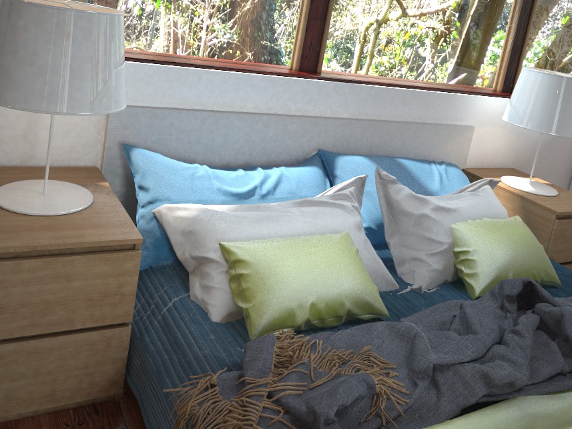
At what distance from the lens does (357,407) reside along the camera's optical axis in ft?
4.69

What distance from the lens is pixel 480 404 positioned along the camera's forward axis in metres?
1.60

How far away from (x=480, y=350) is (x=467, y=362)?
0.18 feet

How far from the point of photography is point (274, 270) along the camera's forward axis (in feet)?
5.69

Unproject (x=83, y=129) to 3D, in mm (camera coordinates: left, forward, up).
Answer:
(722, 2081, 302)

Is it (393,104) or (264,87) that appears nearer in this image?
(264,87)

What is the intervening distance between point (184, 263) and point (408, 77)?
5.24 feet

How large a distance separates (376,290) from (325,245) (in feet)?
0.69

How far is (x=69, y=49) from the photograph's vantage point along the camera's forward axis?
1.49 m

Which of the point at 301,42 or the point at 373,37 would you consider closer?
the point at 301,42

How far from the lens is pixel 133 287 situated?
170cm

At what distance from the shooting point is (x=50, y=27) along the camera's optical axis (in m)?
1.46

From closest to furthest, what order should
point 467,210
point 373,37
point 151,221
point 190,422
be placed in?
point 190,422
point 151,221
point 467,210
point 373,37

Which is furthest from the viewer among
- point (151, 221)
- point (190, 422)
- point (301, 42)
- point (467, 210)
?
point (301, 42)

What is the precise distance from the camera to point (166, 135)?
2199mm

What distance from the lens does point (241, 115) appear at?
2.31 meters

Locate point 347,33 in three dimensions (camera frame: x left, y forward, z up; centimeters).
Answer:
(-29, 261, 83)

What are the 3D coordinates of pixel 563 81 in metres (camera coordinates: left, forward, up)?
(-1.28, 2.59, 0.61)

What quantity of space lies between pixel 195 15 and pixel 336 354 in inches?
55.6

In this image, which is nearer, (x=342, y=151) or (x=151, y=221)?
(x=151, y=221)

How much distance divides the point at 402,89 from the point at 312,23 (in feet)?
1.84

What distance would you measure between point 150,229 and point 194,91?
584 millimetres

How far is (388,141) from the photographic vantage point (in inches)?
108
